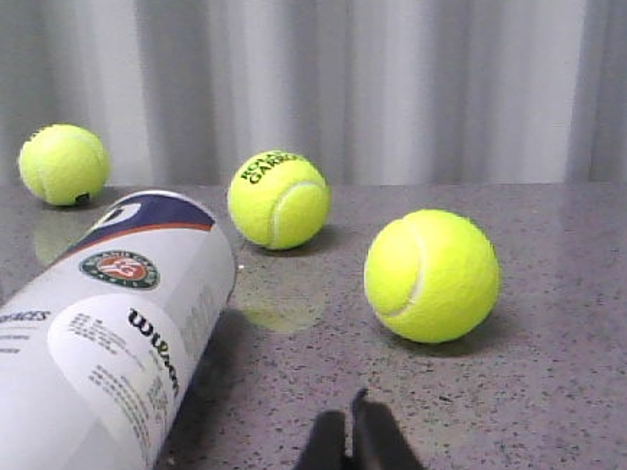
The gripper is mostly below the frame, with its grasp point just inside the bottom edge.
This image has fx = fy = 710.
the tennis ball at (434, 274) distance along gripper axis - 19.5 centimetres.
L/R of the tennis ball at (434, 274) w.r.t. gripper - Right.
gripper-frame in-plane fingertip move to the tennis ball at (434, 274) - Right 3.9 centimetres / down 4.3 centimetres.
